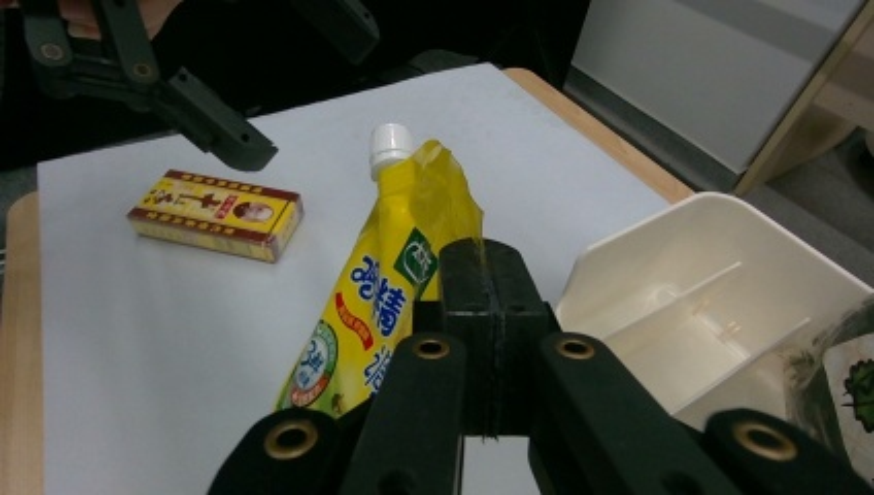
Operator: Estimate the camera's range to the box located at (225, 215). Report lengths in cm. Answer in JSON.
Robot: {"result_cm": 34.8}
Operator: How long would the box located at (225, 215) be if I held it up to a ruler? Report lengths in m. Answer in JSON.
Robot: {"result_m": 0.124}
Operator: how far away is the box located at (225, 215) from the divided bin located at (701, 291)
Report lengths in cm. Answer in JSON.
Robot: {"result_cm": 34.3}
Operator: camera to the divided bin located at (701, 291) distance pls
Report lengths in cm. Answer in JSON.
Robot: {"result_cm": 28.1}
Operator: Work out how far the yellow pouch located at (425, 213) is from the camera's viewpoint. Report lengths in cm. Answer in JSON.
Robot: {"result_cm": 17.3}
